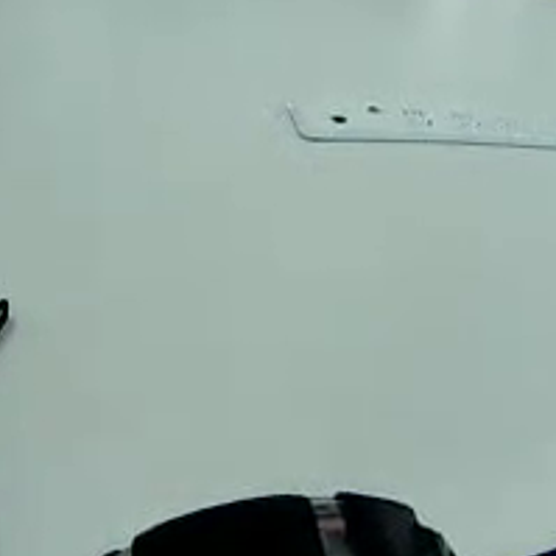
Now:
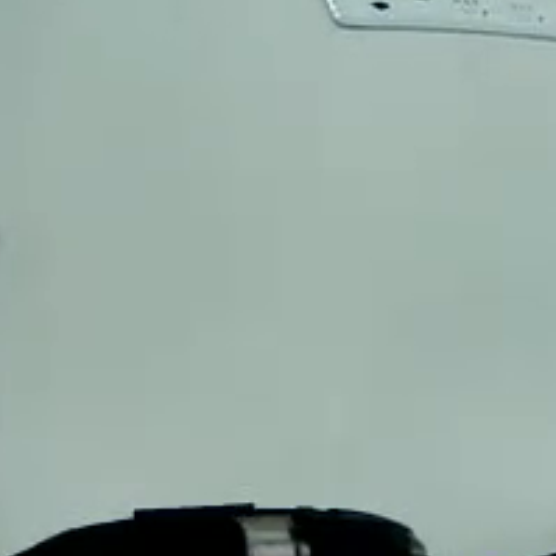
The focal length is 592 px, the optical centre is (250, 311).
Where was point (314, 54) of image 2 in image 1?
[284, 164]
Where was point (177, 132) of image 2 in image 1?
[171, 232]
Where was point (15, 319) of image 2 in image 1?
[40, 390]
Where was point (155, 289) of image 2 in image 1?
[165, 364]
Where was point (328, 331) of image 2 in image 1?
[316, 397]
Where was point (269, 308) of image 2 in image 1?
[265, 380]
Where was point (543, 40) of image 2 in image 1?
[482, 145]
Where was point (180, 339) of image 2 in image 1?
[191, 406]
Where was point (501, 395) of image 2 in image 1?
[463, 442]
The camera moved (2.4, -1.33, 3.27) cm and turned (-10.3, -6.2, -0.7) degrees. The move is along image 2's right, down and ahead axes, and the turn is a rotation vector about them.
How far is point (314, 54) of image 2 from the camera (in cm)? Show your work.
In image 1: (284, 164)
Lens distortion: too large to triangulate
Depth ~ 27.8 cm
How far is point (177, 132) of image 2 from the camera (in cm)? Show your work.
In image 1: (171, 232)
Lens distortion: too large to triangulate
Depth ~ 24.4 cm
